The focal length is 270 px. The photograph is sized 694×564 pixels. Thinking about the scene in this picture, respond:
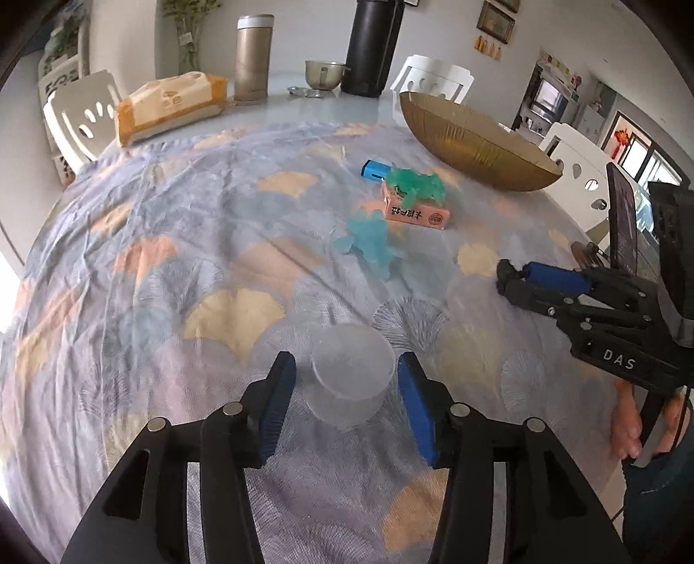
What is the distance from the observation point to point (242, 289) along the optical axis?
0.148 m

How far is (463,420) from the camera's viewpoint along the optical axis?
2.70 inches

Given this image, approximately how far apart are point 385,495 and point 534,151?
0.503 m

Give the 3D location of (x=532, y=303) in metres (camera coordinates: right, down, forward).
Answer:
(0.120, 0.009, 0.138)

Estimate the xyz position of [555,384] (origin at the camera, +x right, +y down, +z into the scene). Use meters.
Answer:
(0.153, 0.068, 0.138)

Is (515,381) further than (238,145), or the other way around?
(238,145)

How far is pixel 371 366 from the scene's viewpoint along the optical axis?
0.357ft

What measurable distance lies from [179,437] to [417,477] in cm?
10.3

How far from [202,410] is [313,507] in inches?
2.61

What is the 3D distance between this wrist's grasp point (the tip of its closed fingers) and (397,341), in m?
0.034

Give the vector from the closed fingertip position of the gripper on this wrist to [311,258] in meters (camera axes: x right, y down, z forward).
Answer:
(-0.021, -0.055, 0.041)

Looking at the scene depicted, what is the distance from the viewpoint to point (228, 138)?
0.275 metres

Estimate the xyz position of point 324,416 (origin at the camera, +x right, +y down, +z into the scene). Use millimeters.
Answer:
(-9, 57, 111)

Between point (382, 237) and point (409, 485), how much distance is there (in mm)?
148

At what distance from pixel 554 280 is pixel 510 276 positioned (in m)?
0.041

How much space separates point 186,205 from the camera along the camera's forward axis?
0.612ft

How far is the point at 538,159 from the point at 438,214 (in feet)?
1.009

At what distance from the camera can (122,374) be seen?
0.329ft

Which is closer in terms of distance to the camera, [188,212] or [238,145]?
[188,212]

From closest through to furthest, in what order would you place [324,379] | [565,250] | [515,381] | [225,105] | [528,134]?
[324,379], [515,381], [565,250], [225,105], [528,134]

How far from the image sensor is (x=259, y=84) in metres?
0.379

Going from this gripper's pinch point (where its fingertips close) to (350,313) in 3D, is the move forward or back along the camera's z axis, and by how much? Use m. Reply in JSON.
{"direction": "forward", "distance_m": 0.021}

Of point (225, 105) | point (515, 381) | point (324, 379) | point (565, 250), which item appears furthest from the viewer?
point (225, 105)

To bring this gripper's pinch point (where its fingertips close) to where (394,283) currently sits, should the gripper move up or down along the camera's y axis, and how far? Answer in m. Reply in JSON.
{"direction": "up", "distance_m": 0.039}

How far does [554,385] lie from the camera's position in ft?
0.452

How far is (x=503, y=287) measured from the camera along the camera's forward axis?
0.566 feet

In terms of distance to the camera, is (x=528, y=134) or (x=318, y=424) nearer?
(x=318, y=424)
